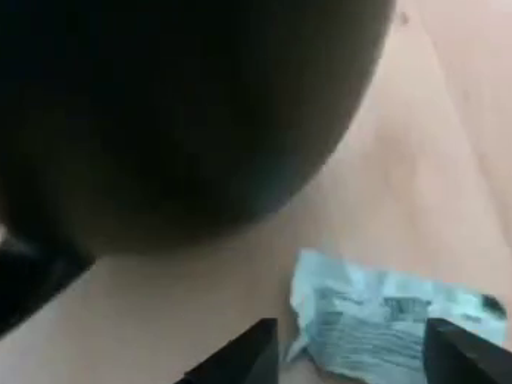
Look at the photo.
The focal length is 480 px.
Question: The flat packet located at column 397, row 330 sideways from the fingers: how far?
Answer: 0.5 in right, roughly.

